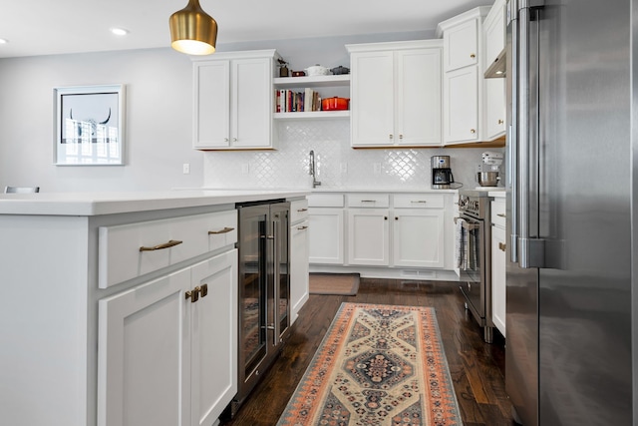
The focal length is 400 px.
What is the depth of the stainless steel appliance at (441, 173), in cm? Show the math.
Endpoints: (442, 155), (442, 188)
Actual span ≈ 34.9 cm
Span in the image = 188 − 155 = 33 px
Depth = focal length × actual span / span in the image = 400 × 34.9 / 33 = 423.0 cm
